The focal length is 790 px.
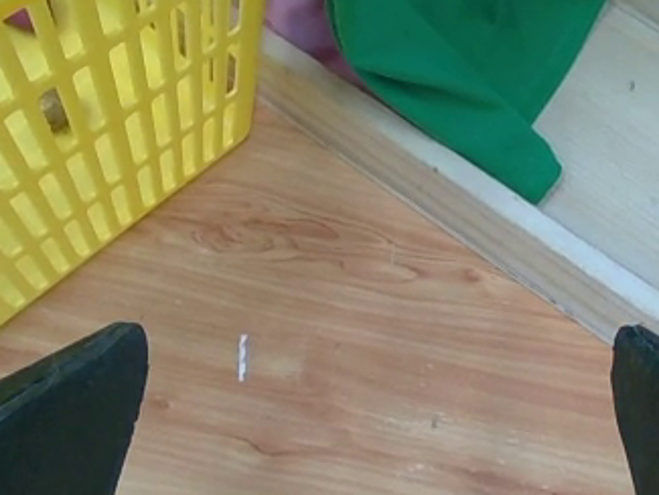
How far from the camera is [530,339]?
1.423 ft

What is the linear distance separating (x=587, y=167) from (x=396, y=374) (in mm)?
179

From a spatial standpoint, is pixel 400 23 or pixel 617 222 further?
pixel 617 222

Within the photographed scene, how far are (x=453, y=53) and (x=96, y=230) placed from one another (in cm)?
21.4

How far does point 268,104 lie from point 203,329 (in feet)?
0.488

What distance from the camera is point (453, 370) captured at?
0.426 meters

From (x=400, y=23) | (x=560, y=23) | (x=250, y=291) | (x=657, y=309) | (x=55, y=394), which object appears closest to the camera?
(x=55, y=394)

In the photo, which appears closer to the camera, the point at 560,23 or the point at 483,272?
the point at 483,272

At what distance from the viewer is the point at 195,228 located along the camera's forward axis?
0.460 meters

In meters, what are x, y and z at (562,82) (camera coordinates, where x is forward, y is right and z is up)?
(0.505, 0.153, 0.109)

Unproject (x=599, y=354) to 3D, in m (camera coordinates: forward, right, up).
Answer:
(0.431, 0.151, -0.060)

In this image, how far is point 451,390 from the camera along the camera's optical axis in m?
0.421

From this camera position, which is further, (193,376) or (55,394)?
(193,376)

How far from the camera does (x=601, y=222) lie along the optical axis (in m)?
0.462

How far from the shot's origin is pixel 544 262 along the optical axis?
16.40 inches

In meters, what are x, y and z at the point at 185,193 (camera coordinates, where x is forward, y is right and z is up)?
(0.470, -0.083, 0.031)

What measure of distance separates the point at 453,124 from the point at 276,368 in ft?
0.524

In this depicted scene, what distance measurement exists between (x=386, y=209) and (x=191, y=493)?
19.0 centimetres

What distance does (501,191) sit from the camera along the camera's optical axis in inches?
16.32

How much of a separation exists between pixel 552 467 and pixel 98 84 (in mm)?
286

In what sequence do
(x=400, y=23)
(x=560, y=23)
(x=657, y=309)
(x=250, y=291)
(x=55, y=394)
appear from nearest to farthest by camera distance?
(x=55, y=394)
(x=657, y=309)
(x=400, y=23)
(x=250, y=291)
(x=560, y=23)

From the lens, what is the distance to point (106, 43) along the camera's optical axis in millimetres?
306

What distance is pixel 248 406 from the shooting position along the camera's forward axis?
0.416 m
